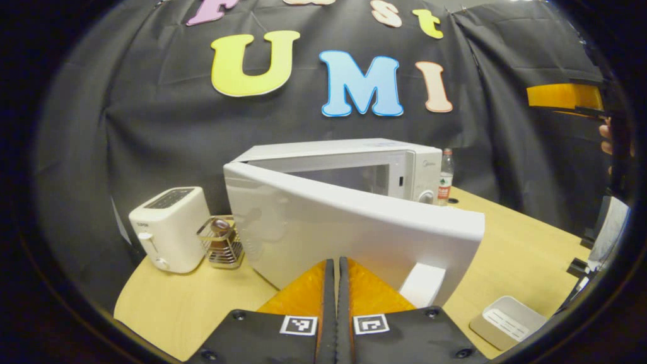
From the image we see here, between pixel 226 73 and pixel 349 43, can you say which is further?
pixel 349 43

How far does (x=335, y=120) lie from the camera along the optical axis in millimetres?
717

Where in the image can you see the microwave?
(371, 169)

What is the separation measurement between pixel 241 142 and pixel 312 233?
57.1 cm

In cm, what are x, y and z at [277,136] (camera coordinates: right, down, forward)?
(-16.3, -17.7, 67.3)

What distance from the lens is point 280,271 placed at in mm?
264

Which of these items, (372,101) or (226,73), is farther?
(372,101)

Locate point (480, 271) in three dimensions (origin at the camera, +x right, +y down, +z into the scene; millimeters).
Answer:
(337, 232, 298)

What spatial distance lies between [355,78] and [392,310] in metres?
0.823

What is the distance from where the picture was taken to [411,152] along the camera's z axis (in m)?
0.377

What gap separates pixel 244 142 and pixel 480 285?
0.799 metres

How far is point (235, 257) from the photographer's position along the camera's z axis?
407mm

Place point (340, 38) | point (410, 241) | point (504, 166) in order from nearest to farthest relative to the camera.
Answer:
1. point (410, 241)
2. point (340, 38)
3. point (504, 166)

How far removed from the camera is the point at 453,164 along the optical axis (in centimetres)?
62.6

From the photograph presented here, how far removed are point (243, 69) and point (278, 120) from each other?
10.41 inches

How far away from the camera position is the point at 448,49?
30.66 inches

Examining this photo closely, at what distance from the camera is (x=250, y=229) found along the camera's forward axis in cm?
28.5

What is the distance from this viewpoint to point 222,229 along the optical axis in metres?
0.401
